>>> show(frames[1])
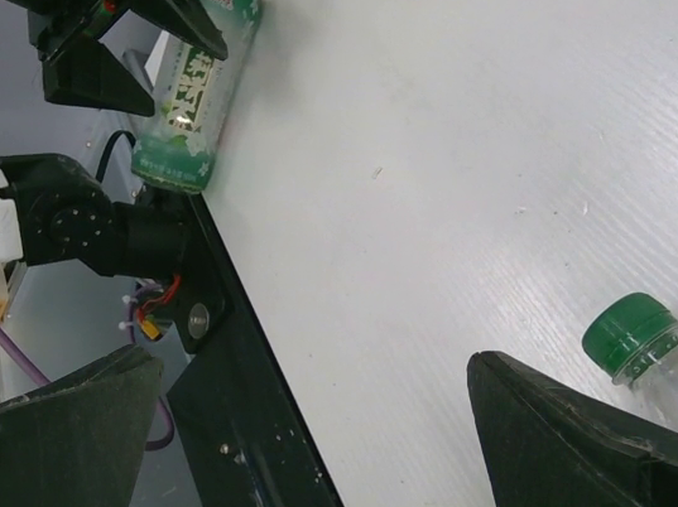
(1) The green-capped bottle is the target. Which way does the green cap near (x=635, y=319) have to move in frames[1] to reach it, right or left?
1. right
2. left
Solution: 2
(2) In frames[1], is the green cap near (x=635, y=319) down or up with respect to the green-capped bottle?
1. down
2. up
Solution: 1
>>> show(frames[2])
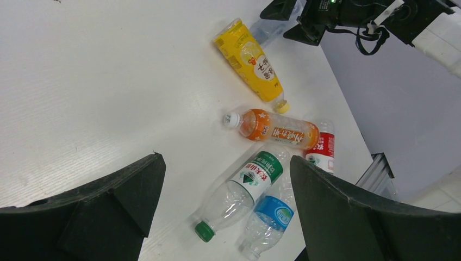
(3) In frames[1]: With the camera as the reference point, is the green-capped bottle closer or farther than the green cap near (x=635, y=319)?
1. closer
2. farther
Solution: 2
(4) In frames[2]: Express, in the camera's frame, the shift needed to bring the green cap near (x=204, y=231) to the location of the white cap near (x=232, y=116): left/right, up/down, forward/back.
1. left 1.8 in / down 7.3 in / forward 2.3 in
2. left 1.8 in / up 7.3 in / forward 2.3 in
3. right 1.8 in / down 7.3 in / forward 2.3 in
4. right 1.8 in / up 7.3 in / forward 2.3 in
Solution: 4
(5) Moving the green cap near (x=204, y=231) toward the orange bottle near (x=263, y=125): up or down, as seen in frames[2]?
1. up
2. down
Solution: 1
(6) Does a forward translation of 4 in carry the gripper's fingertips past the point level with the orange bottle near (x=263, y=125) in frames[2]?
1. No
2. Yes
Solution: 1
